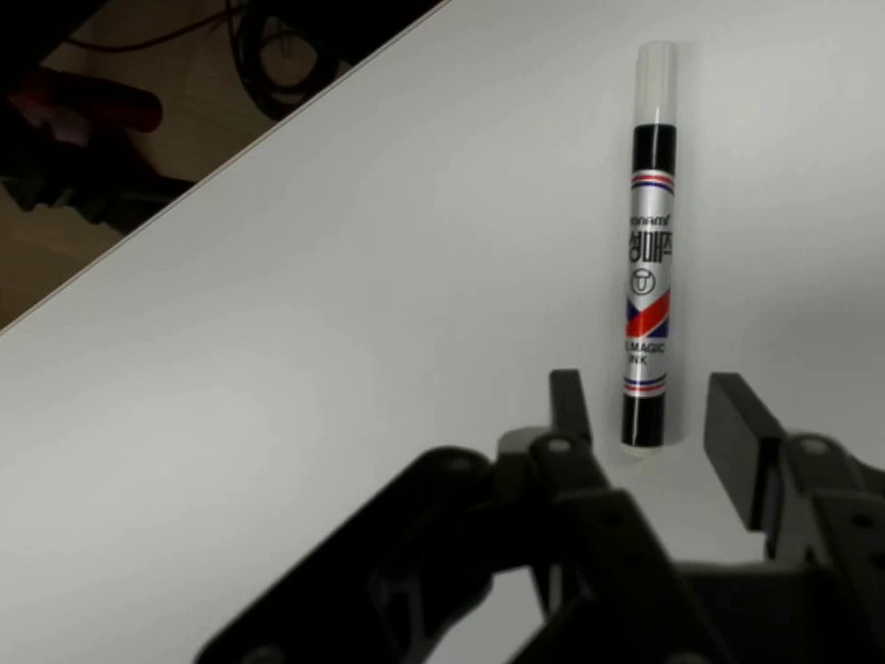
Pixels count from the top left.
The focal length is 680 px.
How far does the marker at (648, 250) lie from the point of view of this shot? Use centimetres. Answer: approximately 24.6 centimetres
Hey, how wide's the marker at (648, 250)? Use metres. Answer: approximately 0.016 metres
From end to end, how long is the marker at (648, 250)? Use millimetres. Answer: approximately 146 millimetres
